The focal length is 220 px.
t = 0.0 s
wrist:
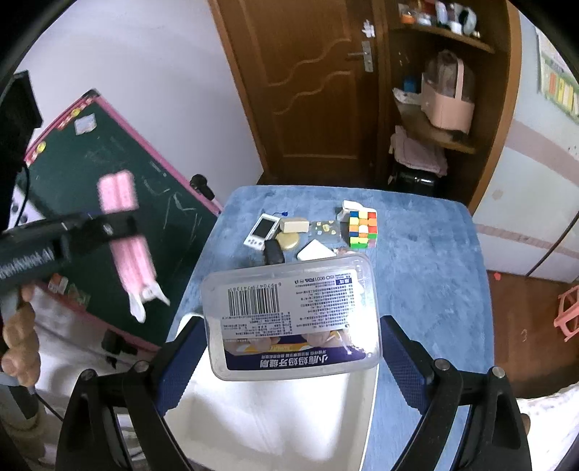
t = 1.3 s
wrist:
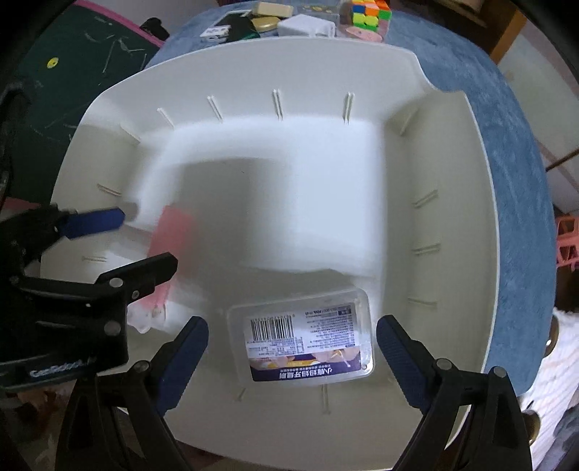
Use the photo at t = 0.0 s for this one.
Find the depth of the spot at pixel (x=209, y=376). I'd estimate 343 mm.
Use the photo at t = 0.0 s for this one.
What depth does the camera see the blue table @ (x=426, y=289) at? The blue table @ (x=426, y=289) sits about 359 mm away.
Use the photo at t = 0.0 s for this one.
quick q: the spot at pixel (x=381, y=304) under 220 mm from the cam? No.
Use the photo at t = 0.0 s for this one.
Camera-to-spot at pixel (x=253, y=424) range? 287 mm from the camera.
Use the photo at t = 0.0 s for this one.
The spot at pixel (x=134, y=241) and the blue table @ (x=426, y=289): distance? The distance is about 431 mm.
